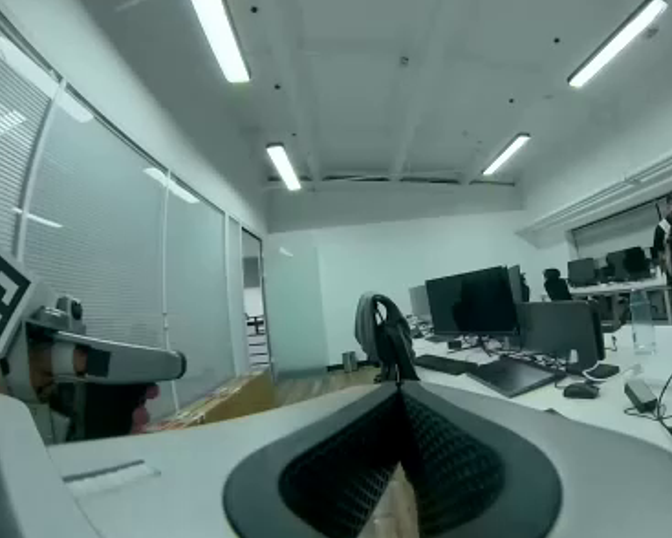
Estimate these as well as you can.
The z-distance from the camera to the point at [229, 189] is 348.3 centimeters.
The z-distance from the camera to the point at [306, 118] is 338.5 centimeters.
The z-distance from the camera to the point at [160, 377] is 20.6 centimeters.
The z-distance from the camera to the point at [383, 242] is 474.2 centimeters.
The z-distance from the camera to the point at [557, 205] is 369.0 centimeters.
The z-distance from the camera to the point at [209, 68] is 262.5 centimeters.
